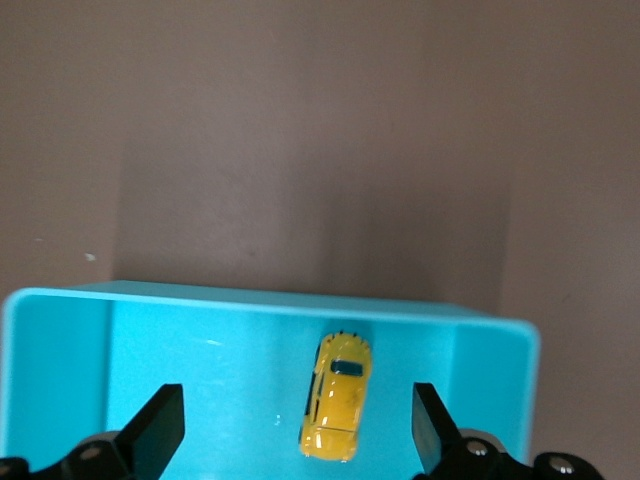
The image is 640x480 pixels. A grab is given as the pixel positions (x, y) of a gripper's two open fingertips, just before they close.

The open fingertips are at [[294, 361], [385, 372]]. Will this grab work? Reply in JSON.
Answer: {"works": true}

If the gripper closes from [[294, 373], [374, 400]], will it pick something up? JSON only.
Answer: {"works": true}

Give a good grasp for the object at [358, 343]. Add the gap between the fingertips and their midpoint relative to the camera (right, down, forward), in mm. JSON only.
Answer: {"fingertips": [[297, 380], [370, 394]], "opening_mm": 61, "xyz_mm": [9, 116, 314]}

